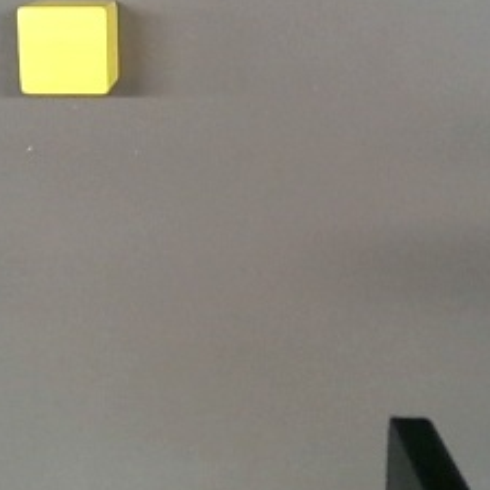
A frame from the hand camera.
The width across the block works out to 2.3 inches.
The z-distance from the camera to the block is 18.5 inches.
